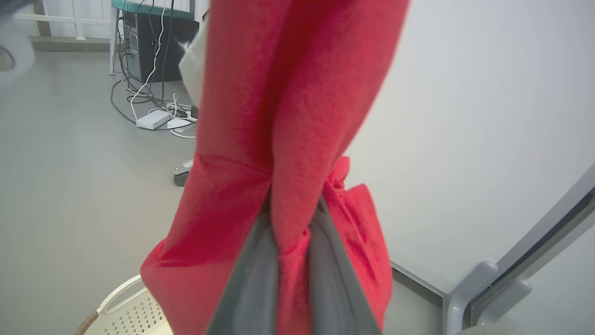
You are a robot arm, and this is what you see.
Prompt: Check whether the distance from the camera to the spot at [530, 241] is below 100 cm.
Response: yes

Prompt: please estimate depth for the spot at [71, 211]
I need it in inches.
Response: 26.1 in

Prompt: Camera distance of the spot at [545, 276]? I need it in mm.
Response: 481 mm

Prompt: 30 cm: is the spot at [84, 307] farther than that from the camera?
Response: yes

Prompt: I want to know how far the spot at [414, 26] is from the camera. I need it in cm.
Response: 47.2 cm

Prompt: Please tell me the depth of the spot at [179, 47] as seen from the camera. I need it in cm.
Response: 168.3 cm

